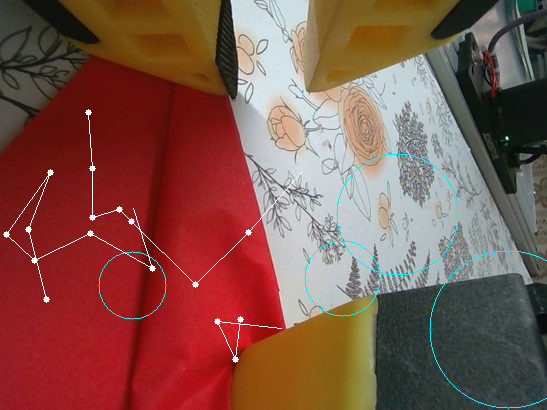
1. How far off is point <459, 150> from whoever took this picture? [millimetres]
275 millimetres.
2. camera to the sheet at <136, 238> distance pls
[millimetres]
72 millimetres.
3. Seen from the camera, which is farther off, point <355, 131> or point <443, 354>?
Point <355, 131>.
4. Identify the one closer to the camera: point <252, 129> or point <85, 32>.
Point <85, 32>.
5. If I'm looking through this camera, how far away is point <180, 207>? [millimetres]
79 millimetres.
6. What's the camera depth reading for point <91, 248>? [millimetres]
65 millimetres.
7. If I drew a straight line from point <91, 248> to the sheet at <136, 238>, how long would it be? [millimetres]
9 millimetres.
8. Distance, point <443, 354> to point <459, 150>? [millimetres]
257 millimetres.
